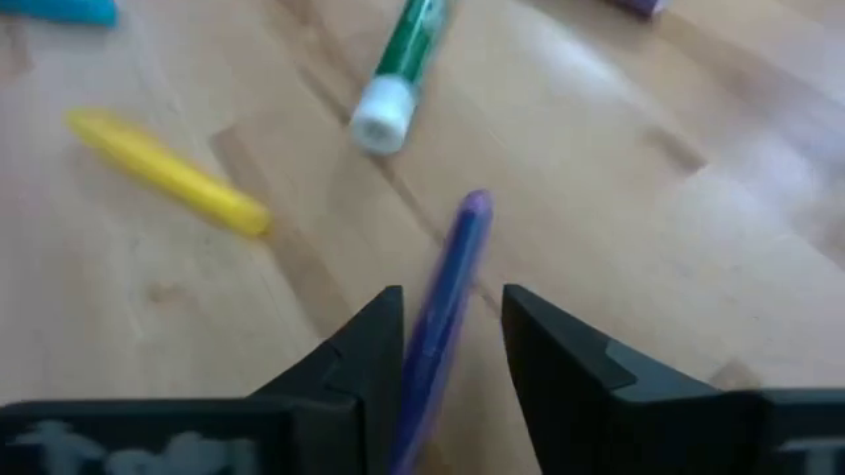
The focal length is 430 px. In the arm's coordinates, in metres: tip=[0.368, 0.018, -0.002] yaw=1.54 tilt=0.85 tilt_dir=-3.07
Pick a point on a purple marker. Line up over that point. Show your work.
Purple marker: at (449, 285)
Spot straight below the gripper: (462, 315)
Gap right in the image ≈ -0.003 m
Gap up in the image ≈ 0.008 m
Image right, in the arm's axes = (cos(yaw), sin(yaw)) = (cos(1.54), sin(1.54)) = (0.031, 1.000)
Image up, in the arm's axes = (-sin(yaw), cos(yaw)) = (-1.000, 0.031)
Move = gap right × image right + gap up × image up = -0.003 × (0.031, 1.000) + 0.008 × (-1.000, 0.031) = (-0.008, -0.003) m
Goal = tip + move = (0.368, 0.018) + (-0.008, -0.003) = (0.360, 0.015) m
Distance to move = √((-0.008)² + (-0.003)²) = 0.009 m
Lined up to begin with (within 0.02 m)? 0.009 < 0.02, so yes
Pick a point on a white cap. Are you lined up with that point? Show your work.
White cap: at (383, 114)
Spot straight below the gripper: (462, 315)
Gap right in the image ≈ -0.021 m
Gap up in the image ≈ 0.059 m
Image right, in the arm's axes = (cos(yaw), sin(yaw)) = (cos(1.54), sin(1.54)) = (0.031, 1.000)
Image up, in the arm's axes = (-sin(yaw), cos(yaw)) = (-1.000, 0.031)
Move = gap right × image right + gap up × image up = -0.021 × (0.031, 1.000) + 0.059 × (-1.000, 0.031) = (-0.060, -0.019) m
Goal = tip + move = (0.368, 0.018) + (-0.060, -0.019) = (0.308, -0.001) m
Distance to move = √((-0.060)² + (-0.019)²) = 0.063 m
Lined up (within 0.02 m)? 0.063 ≥ 0.02, so no
